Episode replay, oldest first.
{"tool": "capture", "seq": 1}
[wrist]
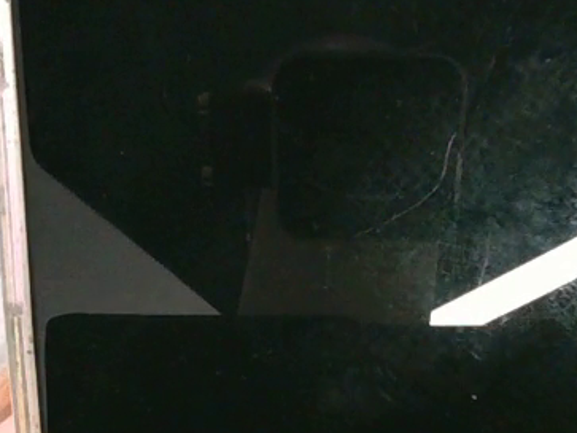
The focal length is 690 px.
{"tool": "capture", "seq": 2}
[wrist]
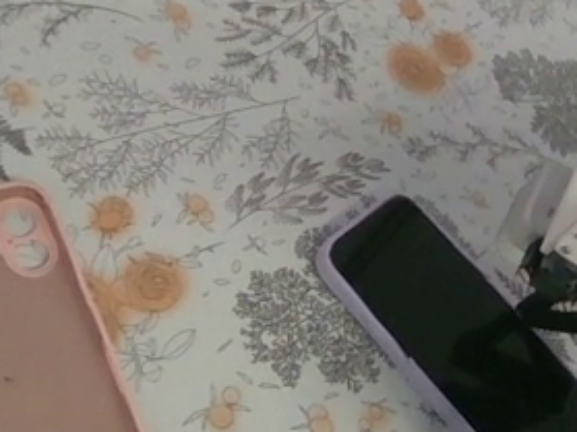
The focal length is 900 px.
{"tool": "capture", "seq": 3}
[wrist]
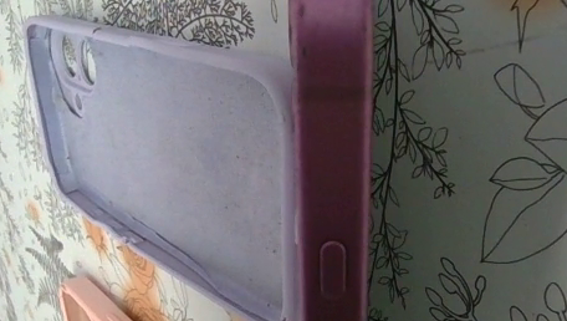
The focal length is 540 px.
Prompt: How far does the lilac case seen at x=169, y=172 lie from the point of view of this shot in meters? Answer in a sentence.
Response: Its depth is about 0.188 m.

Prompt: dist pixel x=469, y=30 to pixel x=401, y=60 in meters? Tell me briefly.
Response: Best guess: 0.016 m.

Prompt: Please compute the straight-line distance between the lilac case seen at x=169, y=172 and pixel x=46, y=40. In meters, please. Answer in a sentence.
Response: My estimate is 0.091 m.

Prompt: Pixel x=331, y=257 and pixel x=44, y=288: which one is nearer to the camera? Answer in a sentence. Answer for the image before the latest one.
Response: It looks like pixel x=44, y=288 is nearer.

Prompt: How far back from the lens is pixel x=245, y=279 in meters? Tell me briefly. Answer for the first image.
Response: Somewhere near 0.078 m.

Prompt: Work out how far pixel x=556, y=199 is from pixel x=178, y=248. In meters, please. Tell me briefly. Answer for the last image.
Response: Around 0.140 m, point to point.

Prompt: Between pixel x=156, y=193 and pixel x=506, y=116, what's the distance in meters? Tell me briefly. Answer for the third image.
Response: Around 0.137 m.

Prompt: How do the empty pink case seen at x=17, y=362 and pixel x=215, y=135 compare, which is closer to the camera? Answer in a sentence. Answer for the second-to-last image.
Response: The nearer one is the empty pink case seen at x=17, y=362.

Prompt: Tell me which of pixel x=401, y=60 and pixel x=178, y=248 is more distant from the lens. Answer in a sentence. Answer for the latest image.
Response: Pixel x=178, y=248, it's more distant.

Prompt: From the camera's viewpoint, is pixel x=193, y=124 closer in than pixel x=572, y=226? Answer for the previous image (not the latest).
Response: no

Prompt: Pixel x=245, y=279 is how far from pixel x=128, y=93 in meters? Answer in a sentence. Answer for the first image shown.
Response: It comes to 0.024 m.

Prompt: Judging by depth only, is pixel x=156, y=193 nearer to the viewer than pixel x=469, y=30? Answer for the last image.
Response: no

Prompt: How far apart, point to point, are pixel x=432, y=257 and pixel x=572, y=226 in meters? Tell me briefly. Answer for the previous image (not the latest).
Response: Roughly 0.131 m.

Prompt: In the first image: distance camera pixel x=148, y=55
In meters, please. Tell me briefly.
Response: Somewhere near 0.076 m.

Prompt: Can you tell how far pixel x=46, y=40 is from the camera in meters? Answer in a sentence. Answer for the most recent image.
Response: It's about 0.233 m away.

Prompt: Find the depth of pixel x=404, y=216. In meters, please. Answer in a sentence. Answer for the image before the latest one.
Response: I'd estimate 0.481 m.

